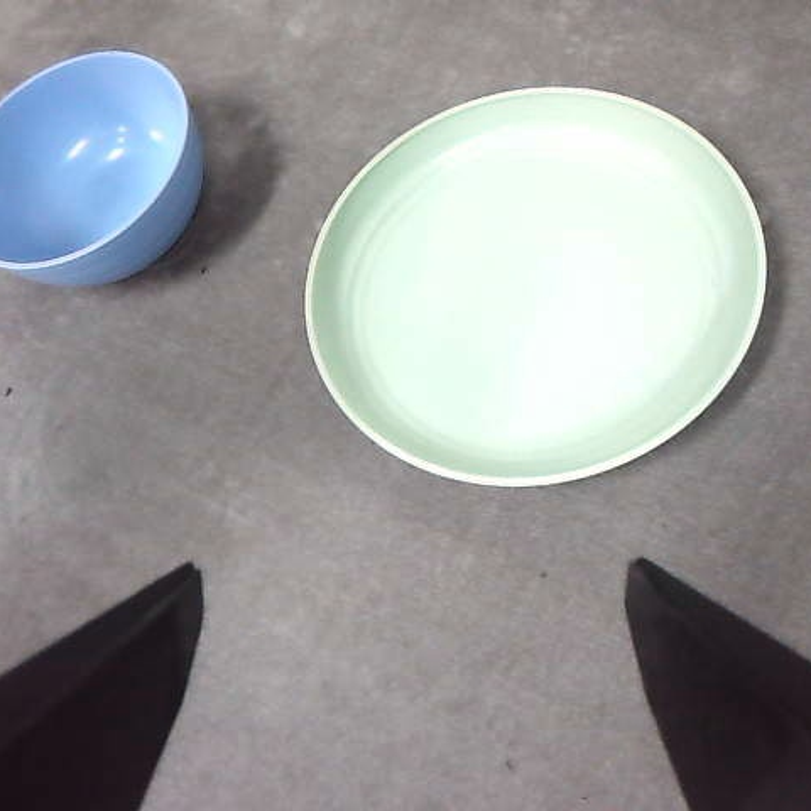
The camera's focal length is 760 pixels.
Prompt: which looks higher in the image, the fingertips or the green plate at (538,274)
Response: The green plate at (538,274).

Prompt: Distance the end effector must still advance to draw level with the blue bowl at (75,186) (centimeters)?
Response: 34.6 centimeters.

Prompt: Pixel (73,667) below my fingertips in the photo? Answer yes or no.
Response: Yes.

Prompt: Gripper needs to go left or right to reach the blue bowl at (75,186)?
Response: Left.

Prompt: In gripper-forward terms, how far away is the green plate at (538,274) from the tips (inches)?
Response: 9.8 inches.

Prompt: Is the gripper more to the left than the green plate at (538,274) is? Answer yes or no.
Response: Yes.

